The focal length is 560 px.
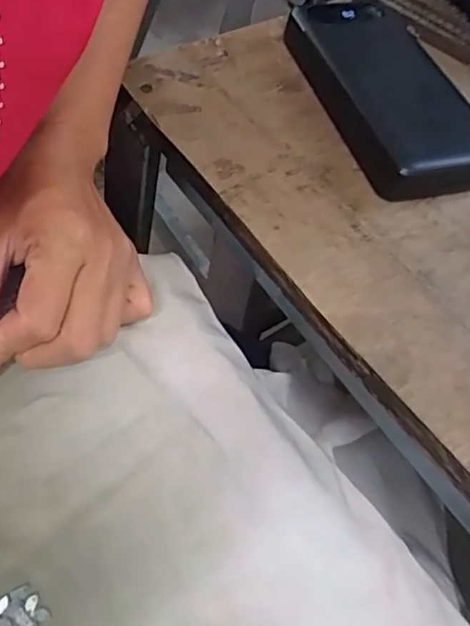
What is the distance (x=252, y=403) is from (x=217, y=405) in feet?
0.06

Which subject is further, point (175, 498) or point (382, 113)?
point (382, 113)

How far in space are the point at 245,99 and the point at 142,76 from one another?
6.7 centimetres

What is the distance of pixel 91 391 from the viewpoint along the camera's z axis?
25.0 centimetres

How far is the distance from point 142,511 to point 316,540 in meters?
0.07

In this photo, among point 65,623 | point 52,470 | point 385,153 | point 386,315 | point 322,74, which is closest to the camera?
point 65,623

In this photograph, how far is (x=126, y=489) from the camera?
0.778ft

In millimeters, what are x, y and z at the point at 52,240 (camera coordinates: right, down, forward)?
(-75, -30, 220)

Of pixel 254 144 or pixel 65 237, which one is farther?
pixel 254 144

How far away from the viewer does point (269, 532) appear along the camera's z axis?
24.3cm

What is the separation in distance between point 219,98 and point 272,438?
0.656 ft

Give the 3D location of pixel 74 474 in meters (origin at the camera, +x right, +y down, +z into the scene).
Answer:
(-0.066, 0.065, 0.234)

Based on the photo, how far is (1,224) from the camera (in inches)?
9.41

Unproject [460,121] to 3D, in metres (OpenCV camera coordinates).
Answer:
(0.125, -0.108, 0.318)

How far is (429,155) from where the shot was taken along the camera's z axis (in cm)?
29.7

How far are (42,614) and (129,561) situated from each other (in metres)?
0.04

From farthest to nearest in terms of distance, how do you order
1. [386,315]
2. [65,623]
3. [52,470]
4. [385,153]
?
[385,153] > [386,315] > [52,470] > [65,623]

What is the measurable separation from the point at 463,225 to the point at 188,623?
0.23 metres

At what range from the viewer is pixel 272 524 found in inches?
9.62

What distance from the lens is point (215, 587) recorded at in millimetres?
226

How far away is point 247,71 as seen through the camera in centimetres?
35.0

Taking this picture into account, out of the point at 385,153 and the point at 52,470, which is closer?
the point at 52,470

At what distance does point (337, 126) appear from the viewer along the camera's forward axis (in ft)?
1.09
